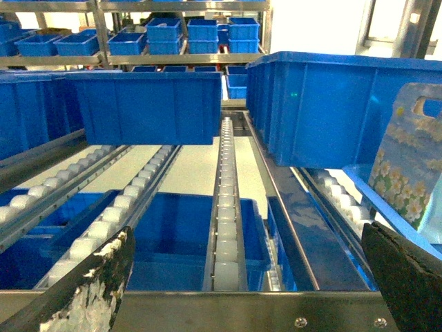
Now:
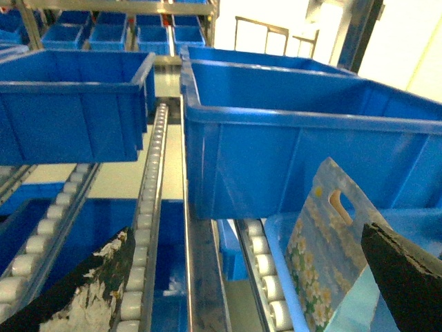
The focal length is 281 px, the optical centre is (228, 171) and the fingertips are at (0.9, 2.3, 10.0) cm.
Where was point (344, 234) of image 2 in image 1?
[433, 126]
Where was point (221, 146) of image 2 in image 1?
[304, 86]
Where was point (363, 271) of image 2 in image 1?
out of view
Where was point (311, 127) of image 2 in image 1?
[387, 68]
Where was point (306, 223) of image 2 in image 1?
[389, 146]
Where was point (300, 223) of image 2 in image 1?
[382, 151]
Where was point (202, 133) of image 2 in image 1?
[287, 73]
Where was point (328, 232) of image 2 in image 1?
[414, 138]
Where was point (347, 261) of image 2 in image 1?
[439, 144]
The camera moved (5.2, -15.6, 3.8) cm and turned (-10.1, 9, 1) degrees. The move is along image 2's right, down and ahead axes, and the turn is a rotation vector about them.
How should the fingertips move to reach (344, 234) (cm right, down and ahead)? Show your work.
Same point in image 1: (433, 126)
Lens distortion: small
Corrected for the turn = (433, 126) rotated by (10.1, -9, -1) degrees = (378, 77)
Shift in y = 77 - 234 = -157 px
Pixels from centre = 77 - 171 = -94 px
Depth = (focal length × move down - pixels from centre × move ahead) / shift = (281 × (-15.6) - (-94) × 3.8) / (-157) = (-4383.6 - (-357.2)) / (-157) = -4026.4 / (-157) = 25.6 cm
Right of the camera = (x - centre x) × depth / focal length = (344 - 228) × 25.6 / 281 = 10.6 cm
Down from the camera = (y - centre y) × depth / focal length = (234 - 171) × 25.6 / 281 = 5.7 cm
Offset = (right, down, depth) - fingertips = (10.6, 5.7, 25.6) - (0.9, 2.3, 10.0) = (9.7, 3.4, 15.6) cm
If I closed now, would that point be between the fingertips? no
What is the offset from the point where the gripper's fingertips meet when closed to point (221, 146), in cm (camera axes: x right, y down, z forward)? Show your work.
Same point in image 1: (304, 86)
Lens distortion: small
Corrected for the turn = (304, 86) rotated by (10.1, -9, -1) degrees = (260, 31)
Shift in y = 31 - 146 = -115 px
Pixels from centre = 31 - 171 = -140 px
Depth = (focal length × move down - pixels from centre × move ahead) / shift = (281 × (-15.6) - (-140) × 3.8) / (-115) = (-4383.6 - (-532)) / (-115) = -3851.6 / (-115) = 33.5 cm
Right of the camera = (x - centre x) × depth / focal length = (221 - 228) × 33.5 / 281 = -0.8 cm
Down from the camera = (y - centre y) × depth / focal length = (146 - 171) × 33.5 / 281 = -3.0 cm
Offset = (right, down, depth) - fingertips = (-0.8, -3.0, 33.5) - (0.9, 2.3, 10.0) = (-1.7, -5.3, 23.5) cm
If I closed now, would that point be between the fingertips? no
